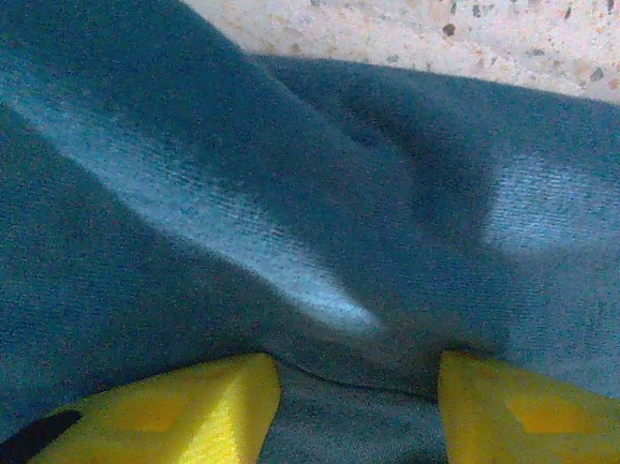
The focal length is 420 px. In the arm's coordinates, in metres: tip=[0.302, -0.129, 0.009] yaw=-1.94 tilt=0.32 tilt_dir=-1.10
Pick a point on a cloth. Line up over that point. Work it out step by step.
Cloth: pixel (351, 221)
Spot straight below the gripper: (346, 365)
Error right in the image ≈ 0.000 m
Error up in the image ≈ 0.035 m
Image right, in the arm's axes = (cos(yaw), sin(yaw)) = (cos(-1.94), sin(-1.94)) = (-0.361, -0.933)
Image up, in the arm's axes = (-sin(yaw), cos(yaw)) = (0.933, -0.361)
Move = error right × image right + error up × image up = 0.000 × (-0.361, -0.933) + 0.035 × (0.933, -0.361) = (0.033, -0.013) m
New position = tip + move = (0.302, -0.129) + (0.033, -0.013) = (0.335, -0.142) m
Distance to move = √(0.033² + (-0.013)²) = 0.035 m
Lined up to begin with (within 0.02 m)? 0.035 ≥ 0.02, so no
